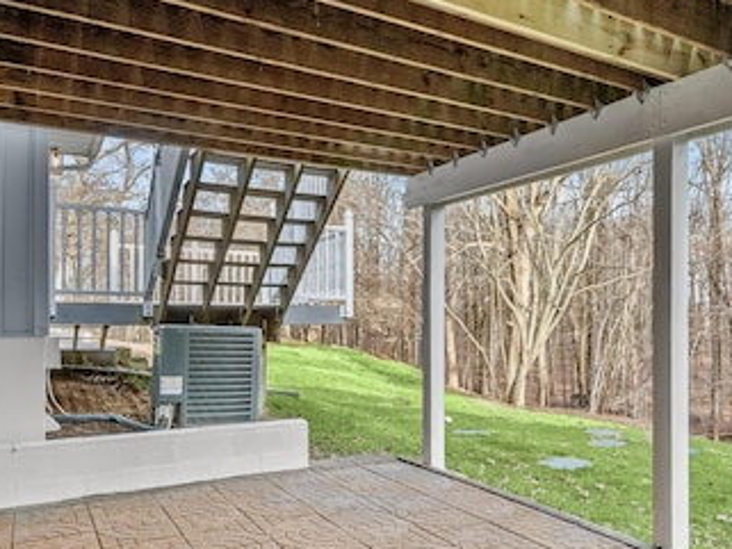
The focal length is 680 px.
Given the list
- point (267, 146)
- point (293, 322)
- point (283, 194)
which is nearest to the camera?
point (267, 146)

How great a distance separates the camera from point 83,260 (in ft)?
25.2

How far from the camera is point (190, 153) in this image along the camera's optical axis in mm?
6629

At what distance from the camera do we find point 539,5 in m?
3.15

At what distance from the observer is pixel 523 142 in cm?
499

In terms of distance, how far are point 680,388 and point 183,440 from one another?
13.0 feet

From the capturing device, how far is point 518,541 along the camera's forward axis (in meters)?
3.93

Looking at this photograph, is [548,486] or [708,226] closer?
[548,486]

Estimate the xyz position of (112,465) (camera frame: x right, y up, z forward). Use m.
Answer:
(-1.87, -1.49, 5.55)

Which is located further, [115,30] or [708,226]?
[708,226]

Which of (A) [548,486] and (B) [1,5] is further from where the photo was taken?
(A) [548,486]

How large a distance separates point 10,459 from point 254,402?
1.88 meters

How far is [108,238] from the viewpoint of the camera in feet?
25.2

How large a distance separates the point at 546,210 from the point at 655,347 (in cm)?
1039

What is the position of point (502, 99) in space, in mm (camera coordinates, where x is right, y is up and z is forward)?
(921, 1145, 4520)

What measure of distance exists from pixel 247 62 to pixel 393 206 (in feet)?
41.4

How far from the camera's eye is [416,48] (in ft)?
12.5

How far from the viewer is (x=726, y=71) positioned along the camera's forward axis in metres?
3.40

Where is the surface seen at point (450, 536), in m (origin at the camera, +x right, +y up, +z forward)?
(0.53, -1.64, 4.09)

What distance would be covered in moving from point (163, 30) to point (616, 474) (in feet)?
18.5

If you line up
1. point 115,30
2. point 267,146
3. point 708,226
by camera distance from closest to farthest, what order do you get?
point 115,30, point 267,146, point 708,226

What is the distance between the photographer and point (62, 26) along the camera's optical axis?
12.8ft

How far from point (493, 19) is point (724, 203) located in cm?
950
